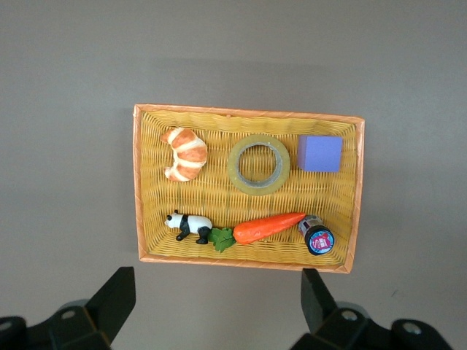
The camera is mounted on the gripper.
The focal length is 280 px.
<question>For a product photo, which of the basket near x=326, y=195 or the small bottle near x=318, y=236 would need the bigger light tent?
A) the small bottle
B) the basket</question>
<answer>B)</answer>
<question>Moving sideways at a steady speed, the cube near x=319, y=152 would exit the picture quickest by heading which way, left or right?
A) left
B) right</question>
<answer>B)</answer>
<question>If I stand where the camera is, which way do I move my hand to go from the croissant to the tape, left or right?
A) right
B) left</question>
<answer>A)</answer>
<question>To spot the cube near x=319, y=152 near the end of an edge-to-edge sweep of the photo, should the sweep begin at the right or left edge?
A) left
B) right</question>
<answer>A)</answer>
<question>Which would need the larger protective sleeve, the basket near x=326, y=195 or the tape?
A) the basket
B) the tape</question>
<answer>A)</answer>
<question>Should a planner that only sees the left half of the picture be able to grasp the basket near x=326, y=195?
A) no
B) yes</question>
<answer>A)</answer>
